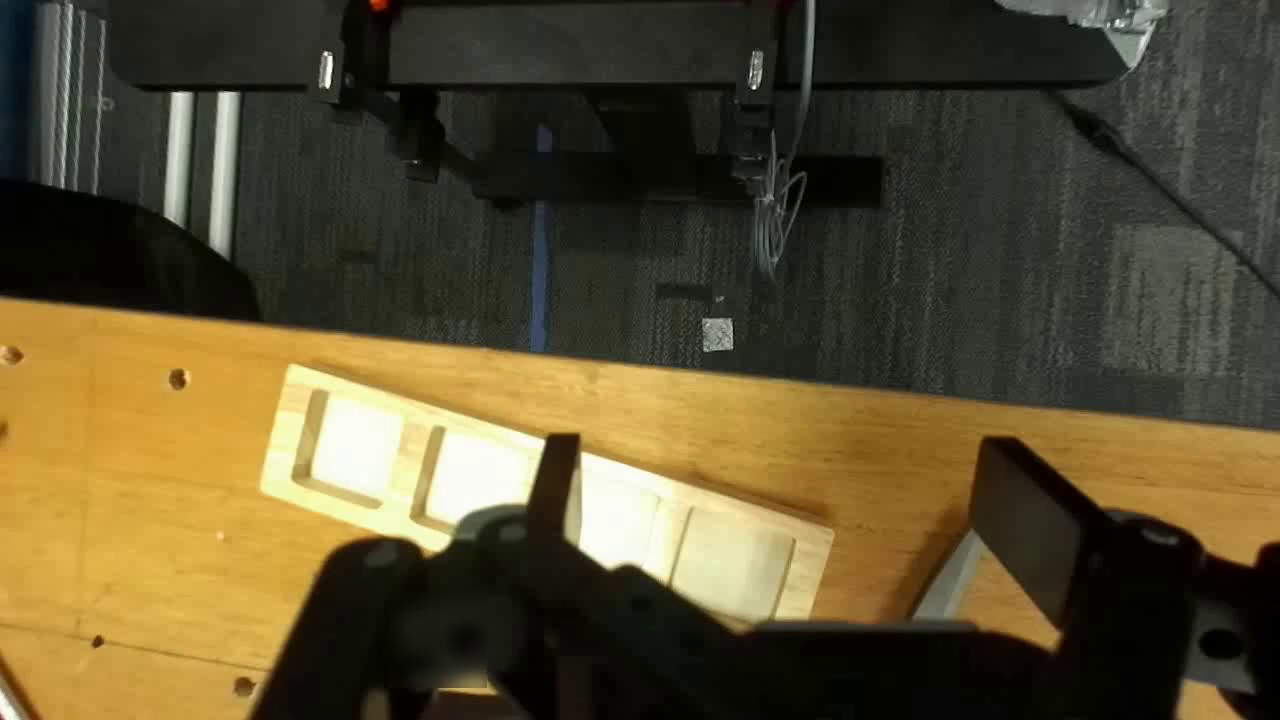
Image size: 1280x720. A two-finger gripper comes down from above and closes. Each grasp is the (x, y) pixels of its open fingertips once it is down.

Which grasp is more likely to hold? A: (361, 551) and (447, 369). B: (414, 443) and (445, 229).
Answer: A

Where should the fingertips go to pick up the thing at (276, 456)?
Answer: [[377, 551], [423, 369]]

